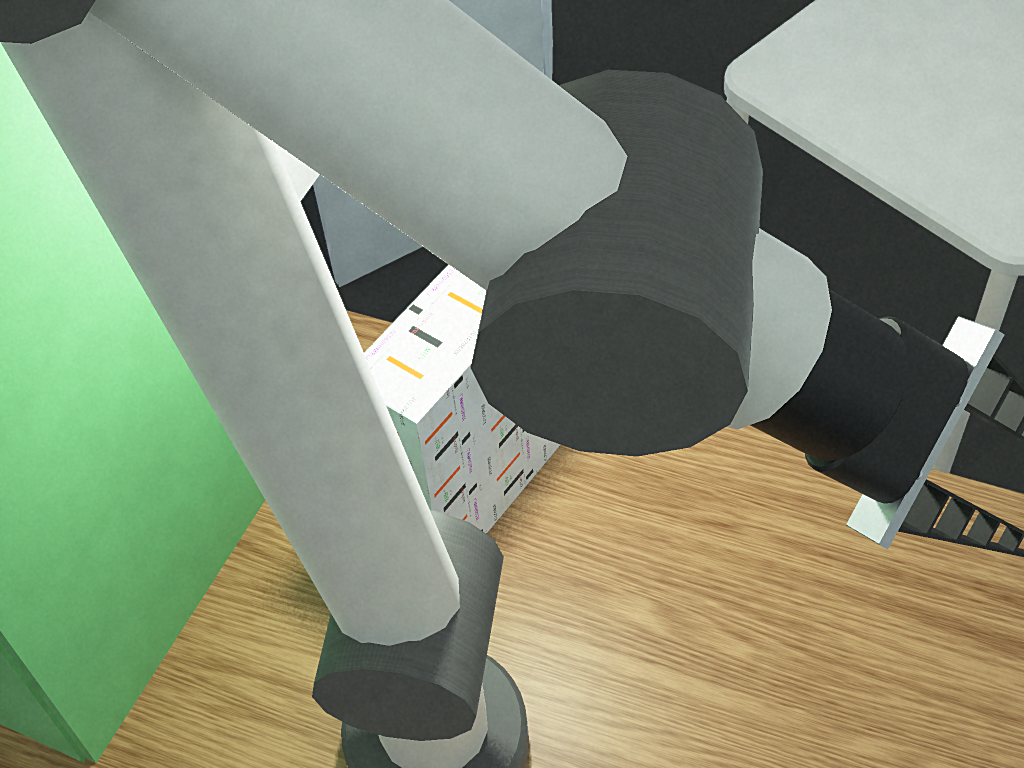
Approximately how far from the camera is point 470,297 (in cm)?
97.4

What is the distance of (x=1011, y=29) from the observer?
1763mm

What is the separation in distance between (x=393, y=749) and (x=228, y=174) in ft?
1.68

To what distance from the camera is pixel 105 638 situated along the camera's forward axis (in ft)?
3.19

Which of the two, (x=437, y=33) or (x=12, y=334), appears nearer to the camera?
(x=437, y=33)

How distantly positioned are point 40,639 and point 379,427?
1.090ft

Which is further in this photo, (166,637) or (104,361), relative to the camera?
(166,637)

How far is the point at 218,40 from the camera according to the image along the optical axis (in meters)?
0.45

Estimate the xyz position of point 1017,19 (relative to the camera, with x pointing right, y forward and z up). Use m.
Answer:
(0.604, 1.772, 0.436)

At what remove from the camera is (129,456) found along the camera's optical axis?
927 mm

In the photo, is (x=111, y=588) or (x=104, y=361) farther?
(x=111, y=588)

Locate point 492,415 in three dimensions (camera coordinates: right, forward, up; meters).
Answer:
(-0.013, 1.011, -0.021)

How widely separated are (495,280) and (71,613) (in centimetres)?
52.8

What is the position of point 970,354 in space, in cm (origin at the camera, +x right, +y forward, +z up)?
(18.9, 61.0, 1.2)

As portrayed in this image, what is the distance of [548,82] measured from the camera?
502 mm

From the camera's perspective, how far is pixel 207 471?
1031 millimetres

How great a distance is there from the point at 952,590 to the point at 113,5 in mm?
794

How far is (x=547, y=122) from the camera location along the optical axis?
1.597ft

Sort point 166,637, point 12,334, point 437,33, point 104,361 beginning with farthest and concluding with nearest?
point 166,637 → point 104,361 → point 12,334 → point 437,33

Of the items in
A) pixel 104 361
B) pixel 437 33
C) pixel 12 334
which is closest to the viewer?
pixel 437 33

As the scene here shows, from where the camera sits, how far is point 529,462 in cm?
111.2

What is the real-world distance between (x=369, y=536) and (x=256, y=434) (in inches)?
3.92

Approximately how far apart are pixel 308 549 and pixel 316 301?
0.17 m
